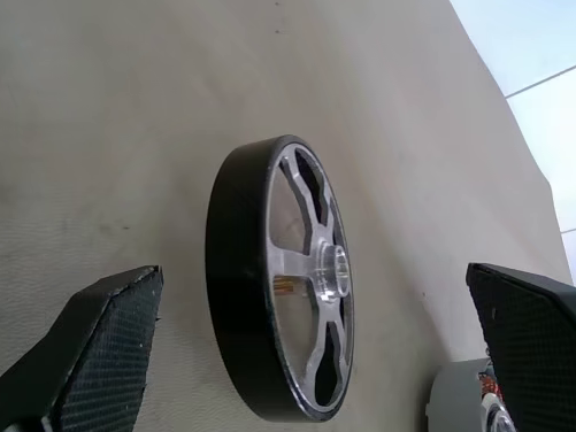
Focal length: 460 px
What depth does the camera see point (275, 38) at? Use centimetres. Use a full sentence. The z-distance from the camera to point (275, 38) is 21.8 centimetres.
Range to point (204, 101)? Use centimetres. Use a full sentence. Measured from the camera, point (204, 101) is 16.1 centimetres away.
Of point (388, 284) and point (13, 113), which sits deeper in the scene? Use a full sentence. Comparing how far point (388, 284) and point (13, 113) are from the camera, the farther is point (388, 284).
